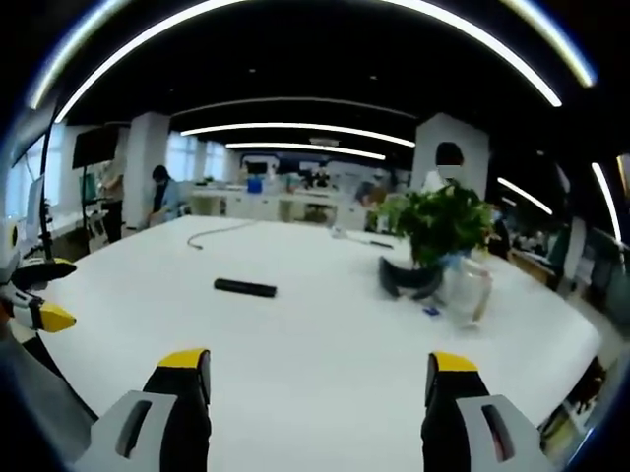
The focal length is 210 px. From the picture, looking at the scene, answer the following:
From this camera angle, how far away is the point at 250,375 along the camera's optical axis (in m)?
0.239

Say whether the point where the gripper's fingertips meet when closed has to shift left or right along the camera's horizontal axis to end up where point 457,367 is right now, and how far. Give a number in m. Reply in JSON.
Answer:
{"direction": "right", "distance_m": 0.063}

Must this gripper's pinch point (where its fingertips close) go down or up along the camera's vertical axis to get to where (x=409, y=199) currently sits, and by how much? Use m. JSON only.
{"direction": "up", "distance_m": 0.213}

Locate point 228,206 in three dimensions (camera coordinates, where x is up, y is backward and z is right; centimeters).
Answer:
(63.9, -269.4, -123.5)

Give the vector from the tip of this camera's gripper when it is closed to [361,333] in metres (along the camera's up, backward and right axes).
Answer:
(-0.095, -0.225, 0.070)

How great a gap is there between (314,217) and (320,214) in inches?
4.17

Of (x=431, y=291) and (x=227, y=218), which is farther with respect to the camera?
(x=227, y=218)

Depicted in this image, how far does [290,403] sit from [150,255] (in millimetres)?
655

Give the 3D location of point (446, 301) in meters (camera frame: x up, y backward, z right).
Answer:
(-0.126, -0.439, 0.325)

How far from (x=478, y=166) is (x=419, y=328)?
3.144 m

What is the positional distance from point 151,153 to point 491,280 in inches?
183.19

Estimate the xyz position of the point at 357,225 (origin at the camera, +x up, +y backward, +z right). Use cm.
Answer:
(34.6, -274.9, 55.0)

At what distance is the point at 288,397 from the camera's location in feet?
0.702

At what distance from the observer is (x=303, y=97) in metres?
2.785

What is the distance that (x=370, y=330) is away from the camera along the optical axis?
1.192ft

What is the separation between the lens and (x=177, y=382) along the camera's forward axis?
6.9cm

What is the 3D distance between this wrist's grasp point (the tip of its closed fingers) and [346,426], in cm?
16.1

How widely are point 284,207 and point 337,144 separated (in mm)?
2202

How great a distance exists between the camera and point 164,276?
43.9cm

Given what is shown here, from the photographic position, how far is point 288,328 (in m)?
0.349

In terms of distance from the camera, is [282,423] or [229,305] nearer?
[282,423]

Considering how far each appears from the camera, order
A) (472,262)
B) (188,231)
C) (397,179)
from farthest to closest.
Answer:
(397,179)
(188,231)
(472,262)

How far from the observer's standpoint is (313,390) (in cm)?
23.0

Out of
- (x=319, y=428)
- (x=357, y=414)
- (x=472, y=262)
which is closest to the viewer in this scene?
(x=319, y=428)

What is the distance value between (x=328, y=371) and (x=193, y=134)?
208.49 inches

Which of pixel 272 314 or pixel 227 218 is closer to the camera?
pixel 272 314

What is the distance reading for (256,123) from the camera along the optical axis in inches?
143.03
